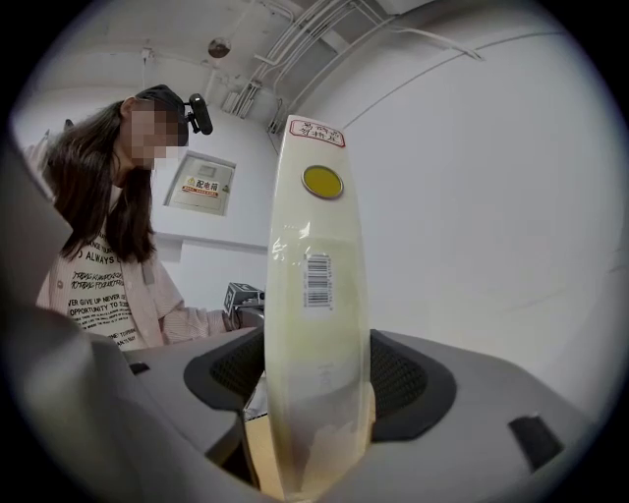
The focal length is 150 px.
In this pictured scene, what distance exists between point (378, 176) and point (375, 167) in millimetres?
55

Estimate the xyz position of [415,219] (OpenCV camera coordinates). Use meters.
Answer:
(0.370, -0.126, 0.488)

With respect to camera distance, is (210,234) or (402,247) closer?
(402,247)

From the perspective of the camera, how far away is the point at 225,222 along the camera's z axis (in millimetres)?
982

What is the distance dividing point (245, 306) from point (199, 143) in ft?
4.70

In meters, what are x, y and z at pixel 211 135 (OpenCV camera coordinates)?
(-0.925, -1.049, 0.947)

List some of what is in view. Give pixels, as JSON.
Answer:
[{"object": "wall", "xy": [473, 195]}, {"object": "box", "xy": [315, 195]}]

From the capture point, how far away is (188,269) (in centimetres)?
79.5

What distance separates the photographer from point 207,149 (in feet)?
3.03

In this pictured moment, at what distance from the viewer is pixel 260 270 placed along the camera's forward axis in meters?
1.11

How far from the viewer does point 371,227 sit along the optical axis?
616 millimetres

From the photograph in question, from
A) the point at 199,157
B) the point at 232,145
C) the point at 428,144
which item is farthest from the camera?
the point at 232,145

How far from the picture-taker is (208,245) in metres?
0.91

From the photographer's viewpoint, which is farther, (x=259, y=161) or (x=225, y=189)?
(x=259, y=161)

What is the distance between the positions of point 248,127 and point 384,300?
1.89 m

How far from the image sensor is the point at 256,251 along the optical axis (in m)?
1.11

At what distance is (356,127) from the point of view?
704 millimetres

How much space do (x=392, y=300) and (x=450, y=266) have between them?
0.801 feet
